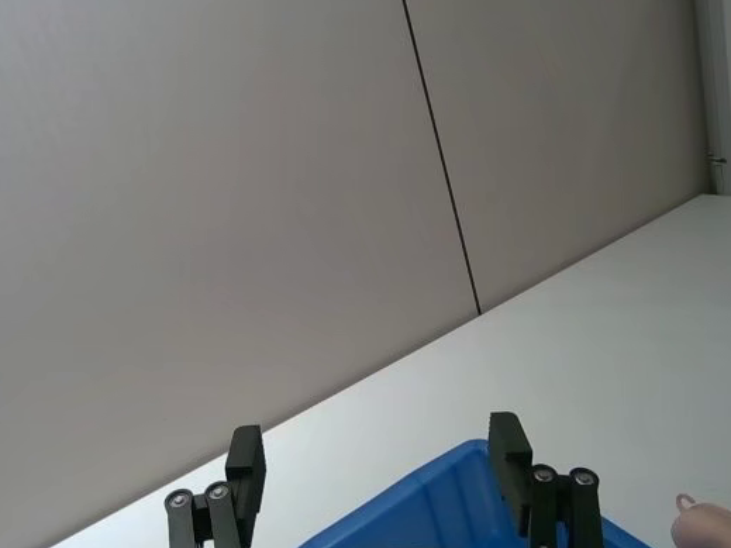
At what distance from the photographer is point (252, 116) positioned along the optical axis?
1.620 feet

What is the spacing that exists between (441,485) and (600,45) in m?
0.57

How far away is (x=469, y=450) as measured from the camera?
34.3cm

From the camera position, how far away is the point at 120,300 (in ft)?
1.51

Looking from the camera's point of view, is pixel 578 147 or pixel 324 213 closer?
pixel 324 213

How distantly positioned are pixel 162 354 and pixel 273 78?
0.27 m

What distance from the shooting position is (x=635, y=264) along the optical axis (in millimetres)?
666

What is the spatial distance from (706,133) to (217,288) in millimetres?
693

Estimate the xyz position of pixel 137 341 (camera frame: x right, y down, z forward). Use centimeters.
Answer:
(-19.6, 5.8, 47.1)

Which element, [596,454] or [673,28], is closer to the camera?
[596,454]

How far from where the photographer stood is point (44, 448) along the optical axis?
1.469 feet

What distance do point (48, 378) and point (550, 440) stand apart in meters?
0.40

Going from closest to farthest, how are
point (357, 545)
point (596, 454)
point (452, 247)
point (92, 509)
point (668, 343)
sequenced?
point (357, 545) < point (596, 454) < point (92, 509) < point (668, 343) < point (452, 247)

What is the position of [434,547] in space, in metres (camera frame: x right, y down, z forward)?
(0.041, 0.162, 0.337)

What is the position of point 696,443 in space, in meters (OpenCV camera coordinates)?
(0.233, 0.119, 0.402)

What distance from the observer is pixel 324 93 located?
52.3cm

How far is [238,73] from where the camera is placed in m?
0.48

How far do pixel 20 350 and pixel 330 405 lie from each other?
0.914 feet

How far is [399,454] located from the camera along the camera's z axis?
0.47 metres

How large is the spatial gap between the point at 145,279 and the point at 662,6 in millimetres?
693

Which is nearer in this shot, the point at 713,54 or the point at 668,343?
the point at 668,343

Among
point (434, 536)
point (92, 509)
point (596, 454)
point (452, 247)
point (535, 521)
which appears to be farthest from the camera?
point (452, 247)

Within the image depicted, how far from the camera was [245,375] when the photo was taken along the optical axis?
53.0 cm
